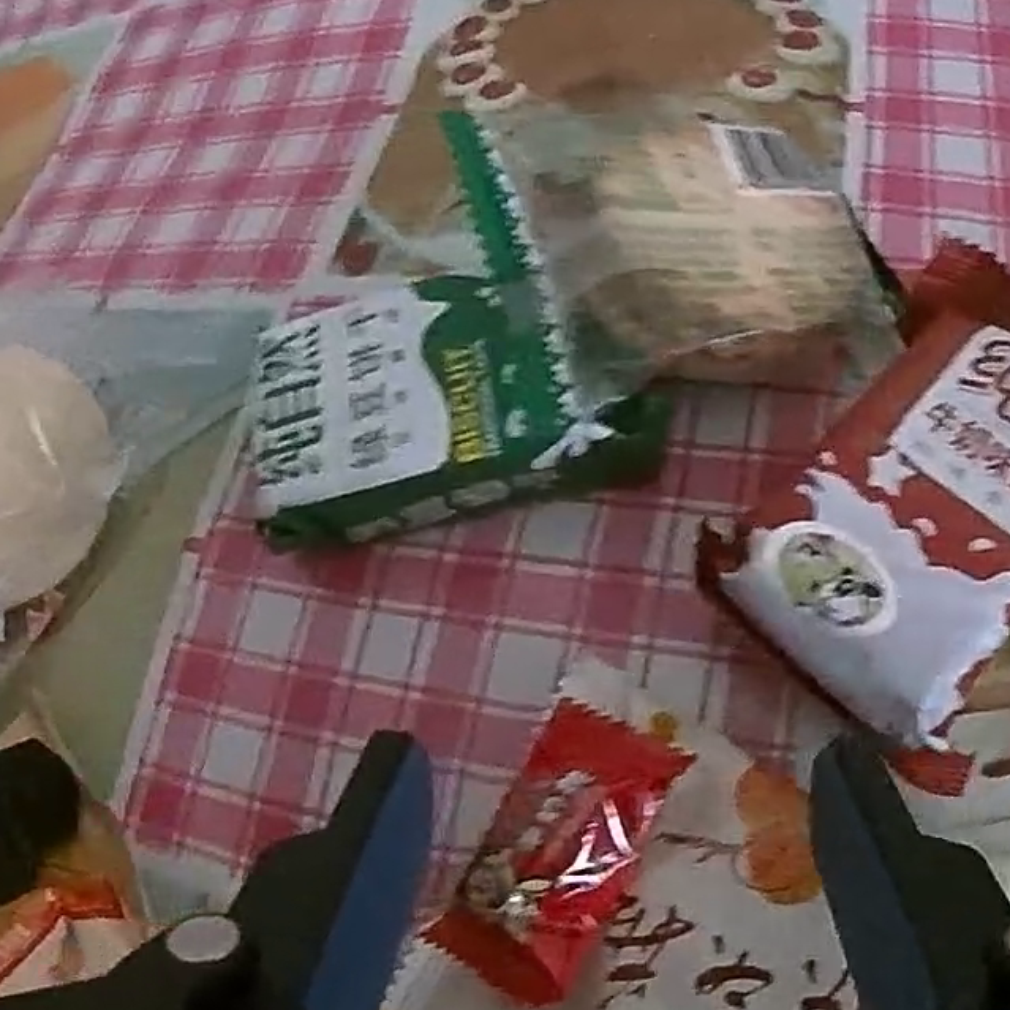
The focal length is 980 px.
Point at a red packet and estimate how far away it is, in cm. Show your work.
Position in the image: (555, 863)
Edge pixels: (495, 816), (630, 893)
Span in pixels = √((630 − 495)² + (893 − 816)²) = 155 px
Real span ≈ 2.3 cm
Depth = focal length × real span ÷ span in pixels = 980 × 2.3 ÷ 155 = 14.5 cm
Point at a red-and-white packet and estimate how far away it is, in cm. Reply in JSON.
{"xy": [889, 565], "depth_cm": 13.5}
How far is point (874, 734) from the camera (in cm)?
13.2
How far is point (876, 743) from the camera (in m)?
0.133
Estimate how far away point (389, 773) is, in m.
0.105
